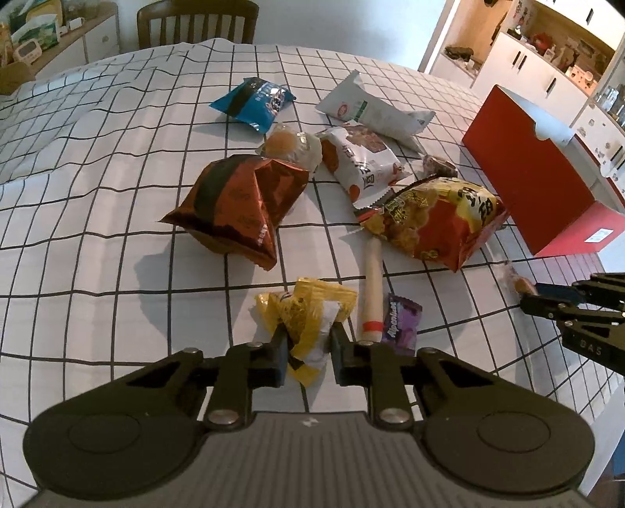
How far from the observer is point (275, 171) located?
7.35 inches

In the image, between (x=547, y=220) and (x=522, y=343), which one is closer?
(x=522, y=343)

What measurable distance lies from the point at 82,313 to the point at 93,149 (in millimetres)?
185

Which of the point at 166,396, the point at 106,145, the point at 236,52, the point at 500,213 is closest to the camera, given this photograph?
the point at 166,396

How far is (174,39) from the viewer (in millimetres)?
775

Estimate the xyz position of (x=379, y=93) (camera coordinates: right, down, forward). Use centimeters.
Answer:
(10.9, -26.1, 39.5)

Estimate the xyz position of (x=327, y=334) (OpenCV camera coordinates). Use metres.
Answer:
(0.009, 0.034, 0.132)

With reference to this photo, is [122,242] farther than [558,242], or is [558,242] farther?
[558,242]

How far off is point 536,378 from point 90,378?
0.354 metres

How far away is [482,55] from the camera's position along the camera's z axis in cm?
201.9

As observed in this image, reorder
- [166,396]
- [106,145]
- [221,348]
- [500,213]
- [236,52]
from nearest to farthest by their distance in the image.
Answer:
[166,396]
[221,348]
[500,213]
[106,145]
[236,52]

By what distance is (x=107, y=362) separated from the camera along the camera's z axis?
0.468ft

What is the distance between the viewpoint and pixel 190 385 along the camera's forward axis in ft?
0.250

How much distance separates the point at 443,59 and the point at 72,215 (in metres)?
3.293

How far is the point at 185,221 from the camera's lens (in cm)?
16.8

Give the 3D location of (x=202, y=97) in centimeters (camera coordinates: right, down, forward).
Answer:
(-13.1, -20.1, 30.3)

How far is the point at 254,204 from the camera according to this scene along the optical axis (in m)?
0.164

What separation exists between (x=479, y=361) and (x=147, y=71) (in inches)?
21.46

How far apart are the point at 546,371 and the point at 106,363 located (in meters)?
0.365

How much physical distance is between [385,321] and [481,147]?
313 millimetres

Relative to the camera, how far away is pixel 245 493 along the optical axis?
0.121ft

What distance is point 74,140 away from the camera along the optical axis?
0.750ft

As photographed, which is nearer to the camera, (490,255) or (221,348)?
(221,348)
